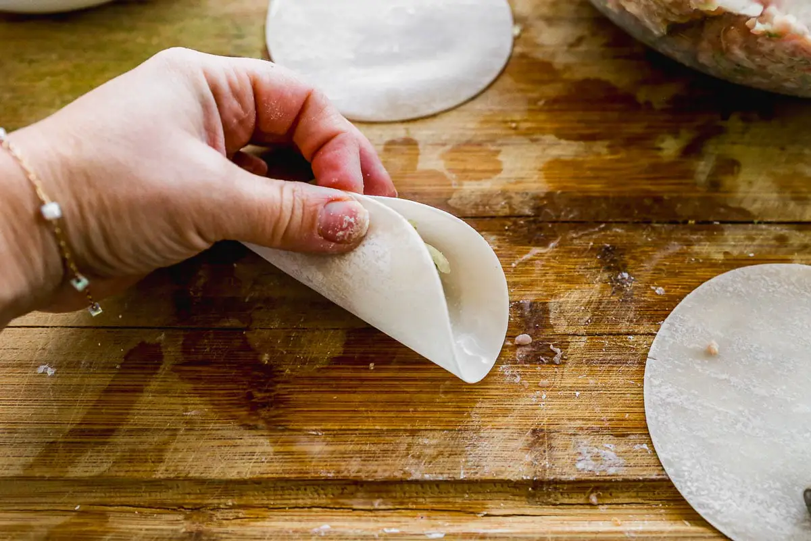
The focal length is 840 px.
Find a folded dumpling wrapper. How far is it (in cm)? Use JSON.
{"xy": [417, 283], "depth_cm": 23.6}
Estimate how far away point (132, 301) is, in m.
0.275
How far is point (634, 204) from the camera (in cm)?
29.0
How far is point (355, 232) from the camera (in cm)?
23.8
